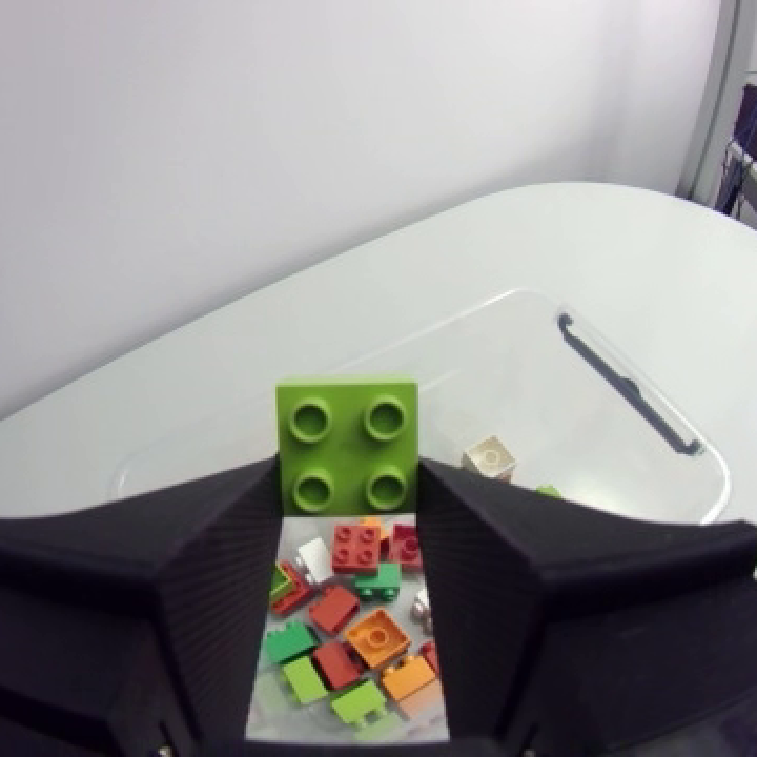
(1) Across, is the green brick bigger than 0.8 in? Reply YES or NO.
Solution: YES
